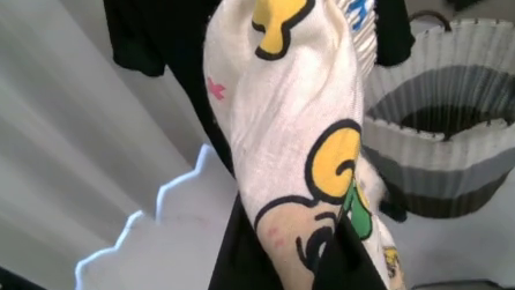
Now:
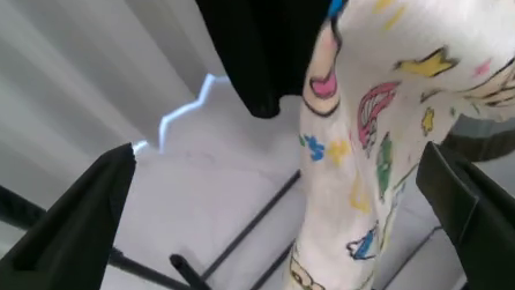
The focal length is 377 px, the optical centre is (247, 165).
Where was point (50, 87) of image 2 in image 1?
[51, 165]
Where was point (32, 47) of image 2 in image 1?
[37, 131]
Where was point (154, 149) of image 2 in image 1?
[150, 218]
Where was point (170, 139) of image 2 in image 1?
[166, 206]
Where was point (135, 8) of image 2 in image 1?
[131, 91]
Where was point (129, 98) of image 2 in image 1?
[125, 170]
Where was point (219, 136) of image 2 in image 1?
[211, 201]
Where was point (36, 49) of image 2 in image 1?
[40, 132]
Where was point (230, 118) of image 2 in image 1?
[220, 183]
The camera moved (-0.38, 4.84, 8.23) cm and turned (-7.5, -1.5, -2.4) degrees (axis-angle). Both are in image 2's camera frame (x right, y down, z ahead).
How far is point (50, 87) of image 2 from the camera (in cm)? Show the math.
Match in image 1: (51, 165)
Lens distortion: small
Without the rotation = (51, 165) rotated by (7.5, 1.5, 2.4) degrees = (63, 108)
Disparity in y = 108 − 87 = 21 px
Pixels from centre = 108 − 165 = -57 px
Depth = (focal length × move down − pixels from centre × move ahead) ÷ disparity = (377 × 4.84 − (-57) × 8.23) ÷ 21 = (1824.68 − (-469.11)) ÷ 21 = 2293.79 ÷ 21 = 109.2 cm
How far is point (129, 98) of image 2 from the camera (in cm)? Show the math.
Match in image 1: (125, 170)
Lens distortion: small
Without the rotation = (125, 170) rotated by (7.5, 1.5, 2.4) degrees = (136, 116)
Disparity in y = 116 − 98 = 18 px
Pixels from centre = 116 − 165 = -49 px
Depth = (focal length × move down − pixels from centre × move ahead) ÷ disparity = (377 × 4.84 − (-49) × 8.23) ÷ 18 = (1824.68 − (-403.27)) ÷ 18 = 2227.95 ÷ 18 = 123.8 cm
